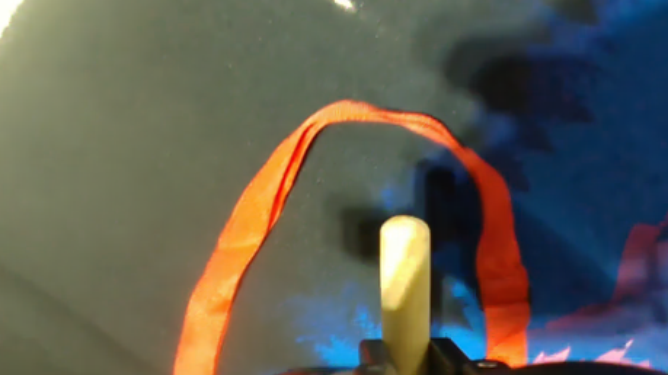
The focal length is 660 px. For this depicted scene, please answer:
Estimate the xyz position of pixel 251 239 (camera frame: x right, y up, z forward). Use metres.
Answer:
(-0.048, -0.030, 0.375)

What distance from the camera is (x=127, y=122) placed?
1.214 ft

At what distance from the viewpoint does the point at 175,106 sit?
1.203 feet

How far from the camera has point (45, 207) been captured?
384mm

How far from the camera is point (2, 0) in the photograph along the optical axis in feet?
1.178

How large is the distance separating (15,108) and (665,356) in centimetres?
39.8

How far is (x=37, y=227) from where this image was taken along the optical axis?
1.272ft

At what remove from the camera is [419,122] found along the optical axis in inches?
13.82

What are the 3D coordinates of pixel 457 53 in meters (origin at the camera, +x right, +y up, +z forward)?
(0.065, 0.071, 0.353)

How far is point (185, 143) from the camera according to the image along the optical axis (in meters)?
0.371

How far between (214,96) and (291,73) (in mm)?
45

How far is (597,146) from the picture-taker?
1.181ft

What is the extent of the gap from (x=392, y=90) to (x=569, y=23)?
0.311ft

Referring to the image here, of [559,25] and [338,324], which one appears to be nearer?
[559,25]

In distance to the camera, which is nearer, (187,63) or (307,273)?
(187,63)

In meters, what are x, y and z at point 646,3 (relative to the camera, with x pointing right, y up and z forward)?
(0.156, 0.092, 0.343)

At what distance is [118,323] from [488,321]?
22.3 cm

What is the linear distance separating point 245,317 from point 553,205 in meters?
0.189

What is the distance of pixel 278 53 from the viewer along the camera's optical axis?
1.174 feet

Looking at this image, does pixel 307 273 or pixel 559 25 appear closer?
pixel 559 25
